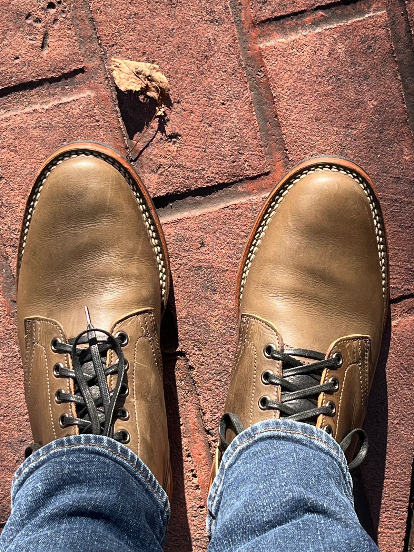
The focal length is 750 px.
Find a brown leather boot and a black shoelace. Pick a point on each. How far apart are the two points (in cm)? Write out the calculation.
Brown leather boot: pixel (116, 291), depth ≈ 54.1 cm
Black shoelace: pixel (92, 382), depth ≈ 51.7 cm
Gap in the image plane ≈ 6.3 cm
Depth gap = 54.1 - 51.7 = 2.4 cm
Straight-line distance = sqrt(gap in the image plane^2 + depth gap^2) = sqrt(6.3^2 + 2.4^2) = 6.7 cm
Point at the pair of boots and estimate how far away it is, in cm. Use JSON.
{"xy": [130, 294], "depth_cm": 54.0}
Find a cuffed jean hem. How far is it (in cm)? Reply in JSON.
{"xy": [99, 450], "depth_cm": 47.6}
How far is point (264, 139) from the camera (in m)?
0.558
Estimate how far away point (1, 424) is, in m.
0.574
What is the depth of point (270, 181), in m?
0.561
